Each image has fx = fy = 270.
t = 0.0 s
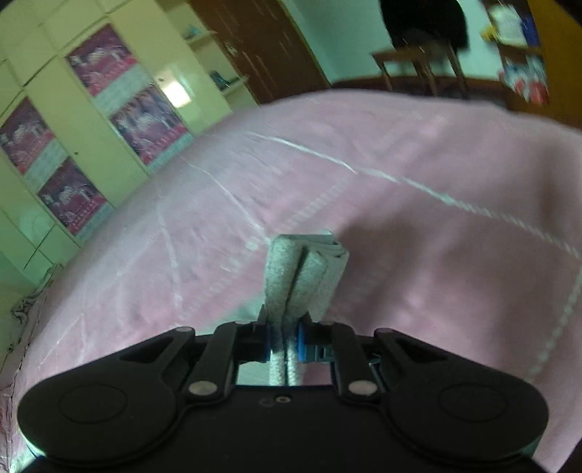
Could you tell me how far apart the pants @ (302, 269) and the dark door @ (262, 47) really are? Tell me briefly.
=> Approximately 2.34 m.
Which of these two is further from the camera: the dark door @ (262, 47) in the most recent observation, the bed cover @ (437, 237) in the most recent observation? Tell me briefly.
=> The dark door is the farther one.
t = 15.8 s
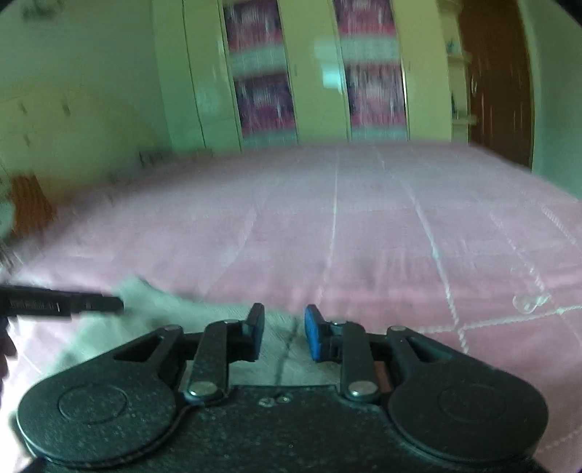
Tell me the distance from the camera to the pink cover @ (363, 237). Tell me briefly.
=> Around 0.37 m.
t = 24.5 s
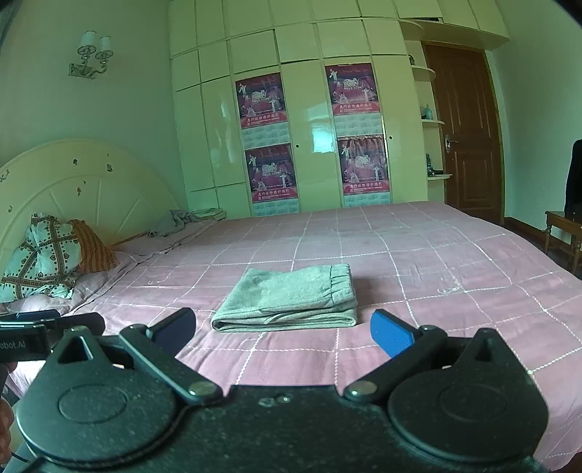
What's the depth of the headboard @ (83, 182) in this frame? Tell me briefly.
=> The camera is 1.05 m from the headboard @ (83, 182).
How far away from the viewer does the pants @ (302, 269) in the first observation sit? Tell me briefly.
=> Depth: 0.12 m.
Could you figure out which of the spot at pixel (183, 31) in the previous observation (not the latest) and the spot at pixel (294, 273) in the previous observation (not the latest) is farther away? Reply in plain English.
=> the spot at pixel (183, 31) in the previous observation (not the latest)
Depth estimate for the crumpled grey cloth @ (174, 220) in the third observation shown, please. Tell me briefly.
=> Approximately 1.48 m.
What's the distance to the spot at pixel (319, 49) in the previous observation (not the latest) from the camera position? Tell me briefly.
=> Looks like 1.28 m.
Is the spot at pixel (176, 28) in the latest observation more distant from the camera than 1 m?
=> yep
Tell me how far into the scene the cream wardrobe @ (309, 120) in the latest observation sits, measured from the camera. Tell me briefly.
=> About 1.81 m from the camera.
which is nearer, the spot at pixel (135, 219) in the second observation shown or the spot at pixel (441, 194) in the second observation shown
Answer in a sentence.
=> The spot at pixel (441, 194) in the second observation shown is in front.
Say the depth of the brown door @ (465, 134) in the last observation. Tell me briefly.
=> 1.95 m from the camera.
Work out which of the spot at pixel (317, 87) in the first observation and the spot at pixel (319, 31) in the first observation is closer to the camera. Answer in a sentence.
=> The spot at pixel (319, 31) in the first observation is closer.
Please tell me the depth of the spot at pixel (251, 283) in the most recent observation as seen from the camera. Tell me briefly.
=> Somewhere near 0.61 m.
